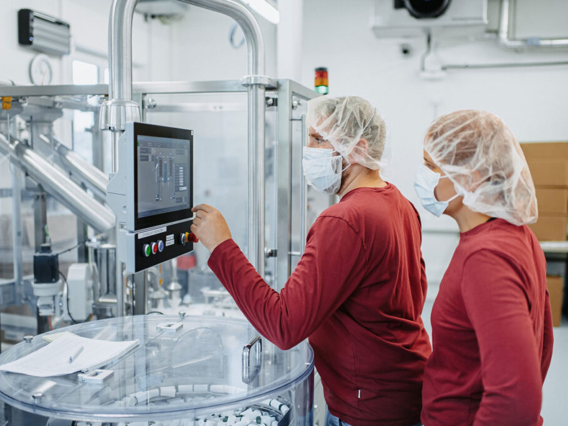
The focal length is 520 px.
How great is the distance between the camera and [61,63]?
3760 millimetres

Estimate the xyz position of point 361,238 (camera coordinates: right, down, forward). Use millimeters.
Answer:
(162, 54, 1078)

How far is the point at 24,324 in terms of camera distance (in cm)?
227

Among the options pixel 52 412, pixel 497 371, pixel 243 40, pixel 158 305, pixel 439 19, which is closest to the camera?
pixel 497 371

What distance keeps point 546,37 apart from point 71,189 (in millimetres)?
4169

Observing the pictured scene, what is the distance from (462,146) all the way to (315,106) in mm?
463

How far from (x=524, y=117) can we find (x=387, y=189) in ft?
12.8

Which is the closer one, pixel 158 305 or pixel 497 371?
pixel 497 371

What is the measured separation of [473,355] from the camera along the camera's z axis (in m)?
0.94

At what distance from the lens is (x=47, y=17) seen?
344 centimetres

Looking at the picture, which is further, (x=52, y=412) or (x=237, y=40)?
(x=237, y=40)

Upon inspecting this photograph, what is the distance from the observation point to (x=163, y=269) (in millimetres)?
2633

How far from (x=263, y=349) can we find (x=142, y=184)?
63 centimetres

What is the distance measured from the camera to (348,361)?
3.84 feet

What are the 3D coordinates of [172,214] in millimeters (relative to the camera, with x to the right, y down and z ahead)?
(-255, 3, 1187)

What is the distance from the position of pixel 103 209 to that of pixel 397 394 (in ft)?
4.54

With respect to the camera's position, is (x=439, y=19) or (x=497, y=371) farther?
(x=439, y=19)

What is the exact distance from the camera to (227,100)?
4081 millimetres

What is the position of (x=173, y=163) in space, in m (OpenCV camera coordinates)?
(-0.25, -0.11, 1.18)

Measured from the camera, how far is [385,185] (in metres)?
1.29

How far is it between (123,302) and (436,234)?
3.52 metres

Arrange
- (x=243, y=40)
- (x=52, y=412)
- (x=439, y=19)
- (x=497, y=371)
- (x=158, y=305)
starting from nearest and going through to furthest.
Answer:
(x=497, y=371) → (x=52, y=412) → (x=158, y=305) → (x=439, y=19) → (x=243, y=40)

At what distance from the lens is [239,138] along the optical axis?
2675 millimetres
